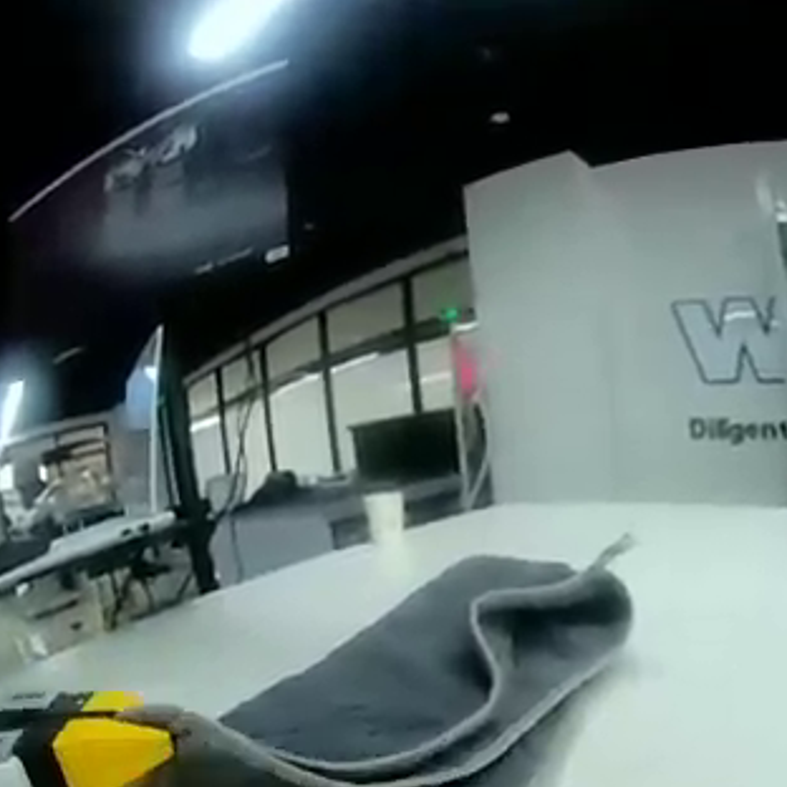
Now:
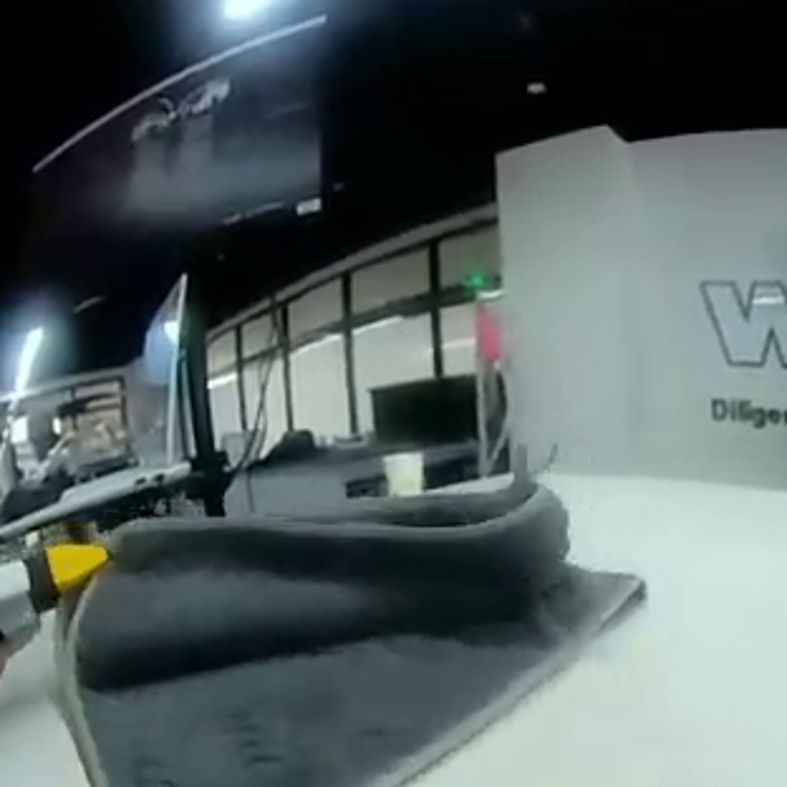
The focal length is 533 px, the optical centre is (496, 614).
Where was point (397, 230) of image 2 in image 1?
[370, 267]
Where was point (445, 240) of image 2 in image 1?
[417, 275]
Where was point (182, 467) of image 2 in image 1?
[167, 517]
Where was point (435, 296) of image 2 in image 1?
[410, 331]
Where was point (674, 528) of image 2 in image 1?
[657, 552]
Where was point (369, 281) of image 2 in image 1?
[344, 319]
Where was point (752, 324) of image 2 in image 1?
[725, 340]
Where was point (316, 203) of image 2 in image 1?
[284, 249]
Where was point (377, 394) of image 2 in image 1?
[357, 432]
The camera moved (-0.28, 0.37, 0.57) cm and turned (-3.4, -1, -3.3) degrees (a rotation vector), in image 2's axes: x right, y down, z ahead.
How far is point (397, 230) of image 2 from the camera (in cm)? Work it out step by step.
Match in image 1: (370, 267)
Lens distortion: too large to triangulate
Depth ≈ 325.5 cm
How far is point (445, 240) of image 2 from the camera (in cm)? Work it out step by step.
Match in image 1: (417, 275)
Lens distortion: too large to triangulate
Depth ≈ 326.5 cm
